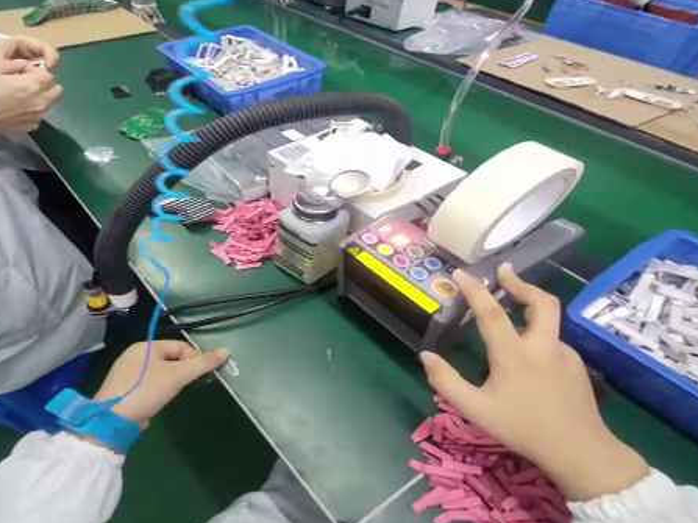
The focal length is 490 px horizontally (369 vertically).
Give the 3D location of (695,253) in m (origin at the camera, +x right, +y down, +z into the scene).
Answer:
(0.318, -0.014, 0.484)

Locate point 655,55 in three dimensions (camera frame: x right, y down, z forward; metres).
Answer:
(1.145, -1.021, 1.767)

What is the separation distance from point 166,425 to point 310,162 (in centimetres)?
93.1

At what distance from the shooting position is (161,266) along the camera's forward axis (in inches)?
19.45

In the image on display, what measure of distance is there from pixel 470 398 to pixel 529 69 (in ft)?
2.753

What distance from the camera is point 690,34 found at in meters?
1.579

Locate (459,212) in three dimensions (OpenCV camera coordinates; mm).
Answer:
(68, -41, 305)

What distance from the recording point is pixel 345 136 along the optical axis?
18.11 inches

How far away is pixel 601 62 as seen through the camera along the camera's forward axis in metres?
0.933

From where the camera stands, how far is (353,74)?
1.202 metres

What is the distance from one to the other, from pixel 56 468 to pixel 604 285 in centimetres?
43.8

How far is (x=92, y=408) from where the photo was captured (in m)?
0.331

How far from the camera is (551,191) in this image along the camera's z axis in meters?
0.339

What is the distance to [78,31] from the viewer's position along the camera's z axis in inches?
35.17

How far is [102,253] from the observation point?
1.430 feet
